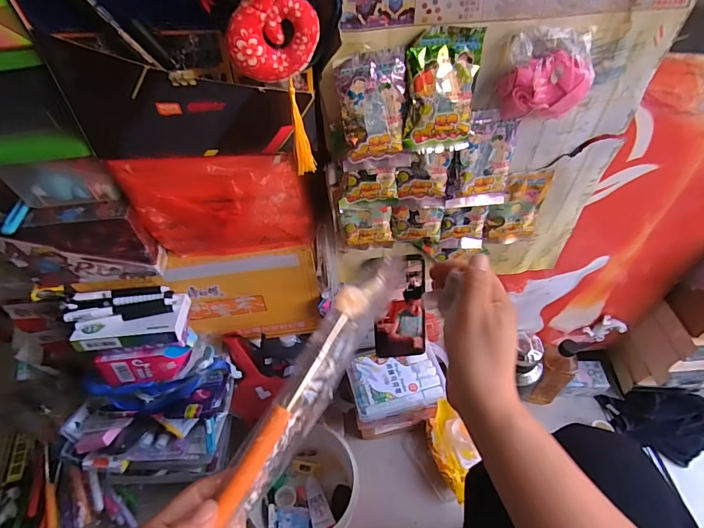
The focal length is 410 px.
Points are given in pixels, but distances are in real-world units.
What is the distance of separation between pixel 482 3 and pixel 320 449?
74.9 cm

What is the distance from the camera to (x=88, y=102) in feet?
1.224

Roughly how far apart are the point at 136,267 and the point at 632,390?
0.919 m

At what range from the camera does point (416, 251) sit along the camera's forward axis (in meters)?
0.573

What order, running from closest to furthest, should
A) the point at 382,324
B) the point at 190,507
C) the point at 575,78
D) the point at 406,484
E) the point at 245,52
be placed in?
1. the point at 190,507
2. the point at 245,52
3. the point at 575,78
4. the point at 382,324
5. the point at 406,484

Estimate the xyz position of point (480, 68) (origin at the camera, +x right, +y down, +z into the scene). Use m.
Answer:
(0.119, -0.180, 0.379)

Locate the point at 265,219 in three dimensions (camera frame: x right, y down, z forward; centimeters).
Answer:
(-9.8, -5.1, 46.8)

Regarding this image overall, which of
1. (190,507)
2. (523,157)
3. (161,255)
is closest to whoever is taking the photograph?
(190,507)

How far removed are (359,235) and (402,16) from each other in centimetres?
25.1

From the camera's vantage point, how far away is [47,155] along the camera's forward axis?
0.424 m

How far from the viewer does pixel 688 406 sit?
2.548ft

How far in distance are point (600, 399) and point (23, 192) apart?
1.017 metres

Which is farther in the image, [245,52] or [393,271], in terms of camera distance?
[393,271]

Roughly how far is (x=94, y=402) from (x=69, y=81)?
1.607 ft

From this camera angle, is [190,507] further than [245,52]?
No

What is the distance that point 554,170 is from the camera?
47.2cm

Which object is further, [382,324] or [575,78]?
[382,324]

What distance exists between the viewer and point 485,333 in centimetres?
30.3

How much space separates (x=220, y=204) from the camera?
0.479 metres

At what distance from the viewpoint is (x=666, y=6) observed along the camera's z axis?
0.356m

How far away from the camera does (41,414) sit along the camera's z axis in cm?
75.5

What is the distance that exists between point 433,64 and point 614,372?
0.797 m

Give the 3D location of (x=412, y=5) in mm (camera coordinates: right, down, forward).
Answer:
(50, -215, 342)
